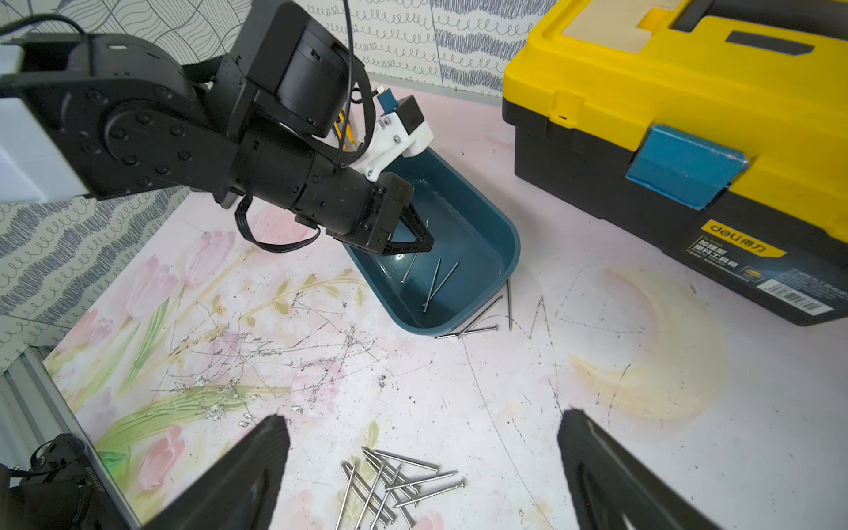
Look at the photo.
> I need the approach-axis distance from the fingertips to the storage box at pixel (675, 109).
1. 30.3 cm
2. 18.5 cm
2
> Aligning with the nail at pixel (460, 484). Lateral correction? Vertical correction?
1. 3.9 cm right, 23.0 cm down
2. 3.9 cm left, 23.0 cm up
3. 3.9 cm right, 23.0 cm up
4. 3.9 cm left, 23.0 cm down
1
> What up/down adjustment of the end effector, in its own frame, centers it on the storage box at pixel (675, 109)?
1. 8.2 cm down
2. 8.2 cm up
2
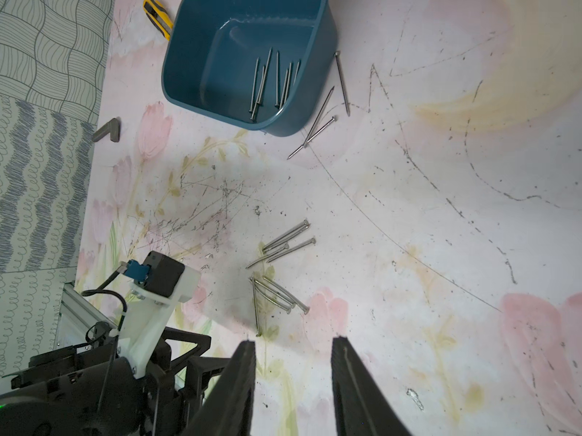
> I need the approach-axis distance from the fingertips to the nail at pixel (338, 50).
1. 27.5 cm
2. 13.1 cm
1
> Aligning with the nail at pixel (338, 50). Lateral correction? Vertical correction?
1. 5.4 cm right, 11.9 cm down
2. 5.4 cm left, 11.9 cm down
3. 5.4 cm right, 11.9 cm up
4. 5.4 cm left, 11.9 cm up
3
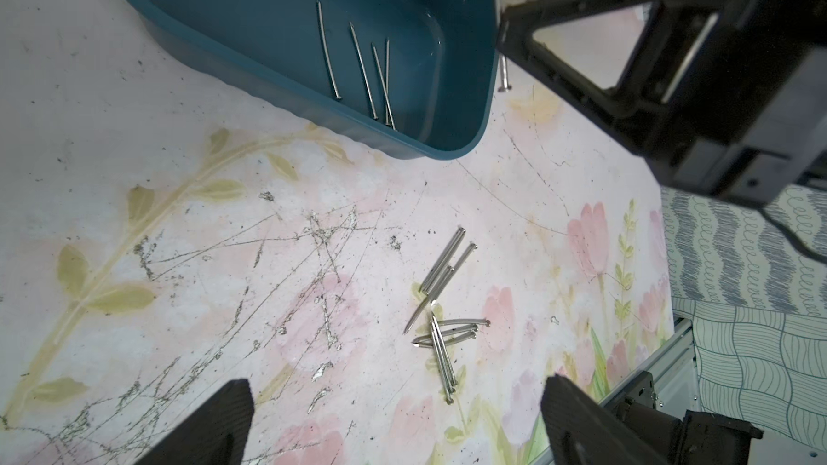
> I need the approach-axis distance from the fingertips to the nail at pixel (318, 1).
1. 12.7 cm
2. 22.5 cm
2
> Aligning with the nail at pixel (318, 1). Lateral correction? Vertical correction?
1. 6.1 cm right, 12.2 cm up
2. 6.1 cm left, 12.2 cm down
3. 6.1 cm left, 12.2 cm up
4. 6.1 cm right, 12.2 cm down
3
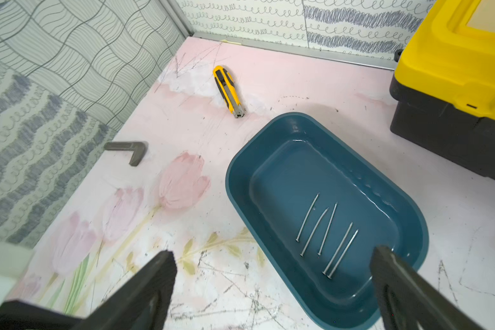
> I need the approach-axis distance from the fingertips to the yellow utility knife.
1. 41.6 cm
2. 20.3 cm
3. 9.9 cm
1
